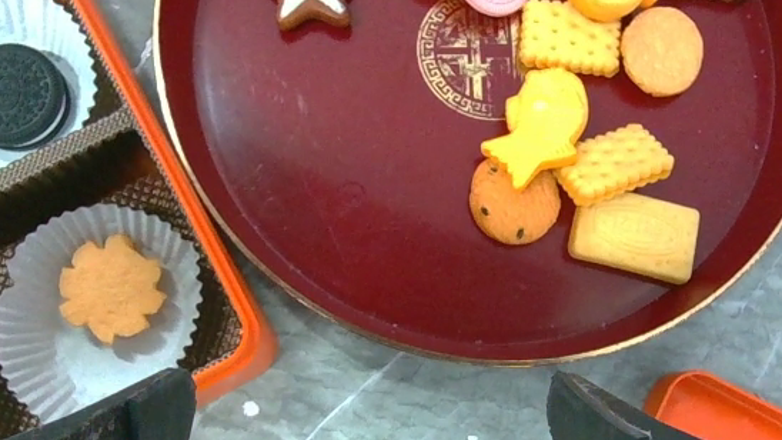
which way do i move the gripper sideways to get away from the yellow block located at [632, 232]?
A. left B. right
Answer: A
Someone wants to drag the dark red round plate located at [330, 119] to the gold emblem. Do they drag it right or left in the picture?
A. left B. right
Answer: B
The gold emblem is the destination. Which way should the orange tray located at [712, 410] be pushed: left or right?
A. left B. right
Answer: A
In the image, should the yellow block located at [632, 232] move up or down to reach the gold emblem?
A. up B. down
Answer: A
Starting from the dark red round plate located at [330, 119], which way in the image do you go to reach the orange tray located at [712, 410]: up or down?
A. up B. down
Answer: B
